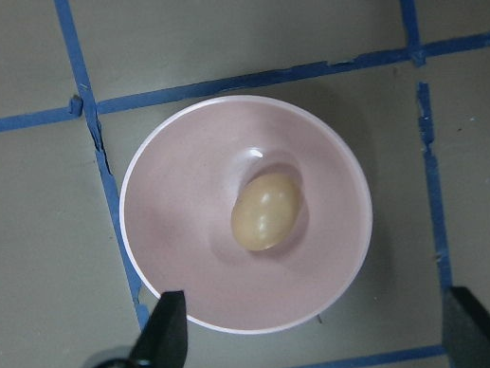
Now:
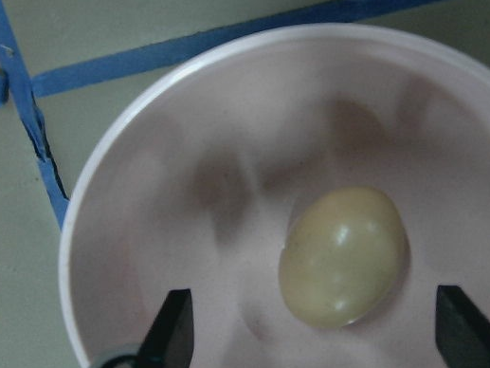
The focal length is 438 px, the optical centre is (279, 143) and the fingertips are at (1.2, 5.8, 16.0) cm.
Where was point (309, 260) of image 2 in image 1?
[246, 210]
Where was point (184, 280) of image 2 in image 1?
[178, 222]
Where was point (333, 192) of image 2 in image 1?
[261, 175]
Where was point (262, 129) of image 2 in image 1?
[226, 140]
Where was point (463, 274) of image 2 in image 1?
[328, 221]
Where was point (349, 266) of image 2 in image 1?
[267, 214]
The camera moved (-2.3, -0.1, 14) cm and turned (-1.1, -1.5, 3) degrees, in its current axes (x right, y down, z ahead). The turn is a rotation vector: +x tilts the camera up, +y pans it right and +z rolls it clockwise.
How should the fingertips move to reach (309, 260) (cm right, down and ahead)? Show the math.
Same point in image 1: (246, 210)
Lens distortion: small
Without the rotation = (246, 210) rotated by (1.1, 1.5, -3) degrees = (261, 203)
Disparity in y = 203 − 260 = -57 px
Pixels from centre = 203 − 143 = 60 px
Depth = (focal length × move down − pixels from centre × move ahead) ÷ disparity = (438 × (-0.1) − 60 × 14) ÷ (-57) = (-43.8 − 840) ÷ (-57) = -883.8 ÷ (-57) = 15.5 cm
Right of the camera = (x − centre x) × depth ÷ focal length = (309 − 279) × 15.5 ÷ 438 = 1.1 cm
Down from the camera = (y − centre y) × depth ÷ focal length = (260 − 143) × 15.5 ÷ 438 = 4.1 cm
From the fingertips = (right, down, depth) − fingertips = (1.1, 4.1, 15.5) − (1.2, 5.8, 16.0) = (-0.1, -1.7, -0.5) cm
Between the fingers? maybe
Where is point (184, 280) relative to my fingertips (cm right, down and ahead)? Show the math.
Same point in image 1: (178, 222)
Lens distortion: small
Without the rotation = (178, 222) rotated by (1.1, 1.5, -3) degrees = (194, 218)
Disparity in y = 218 − 280 = -62 px
Pixels from centre = 218 − 143 = 75 px
Depth = (focal length × move down − pixels from centre × move ahead) ÷ disparity = (438 × (-0.1) − 75 × 14) ÷ (-62) = (-43.8 − 1050) ÷ (-62) = -1093.8 ÷ (-62) = 17.6 cm
Right of the camera = (x − centre x) × depth ÷ focal length = (184 − 279) × 17.6 ÷ 438 = -3.8 cm
Down from the camera = (y − centre y) × depth ÷ focal length = (280 − 143) × 17.6 ÷ 438 = 5.5 cm
From the fingertips = (right, down, depth) − fingertips = (-3.8, 5.5, 17.6) − (1.2, 5.8, 16.0) = (-5.0, -0.3, 1.6) cm
Between the fingers? no
